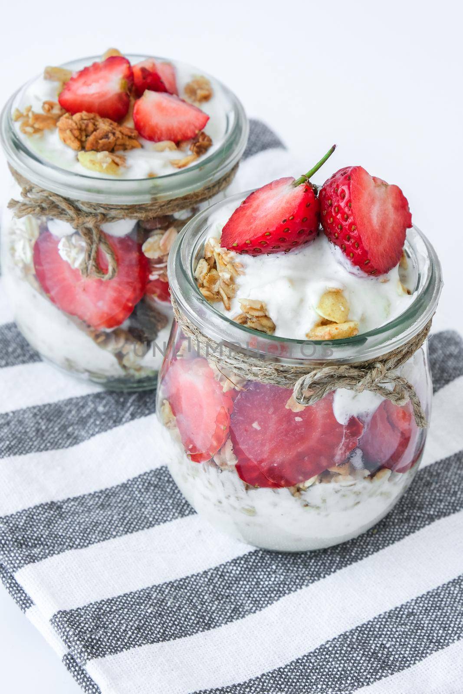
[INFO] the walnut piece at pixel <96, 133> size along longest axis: 2.7 cm.
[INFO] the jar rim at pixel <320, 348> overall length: 7.4 cm.
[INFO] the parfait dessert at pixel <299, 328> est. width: 7.5 cm.
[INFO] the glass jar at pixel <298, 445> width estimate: 8.2 cm.
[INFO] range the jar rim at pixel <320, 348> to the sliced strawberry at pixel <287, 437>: 3.1 cm.
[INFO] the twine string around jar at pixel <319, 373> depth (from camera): 32.8 cm.
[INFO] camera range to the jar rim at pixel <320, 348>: 33.0 cm.
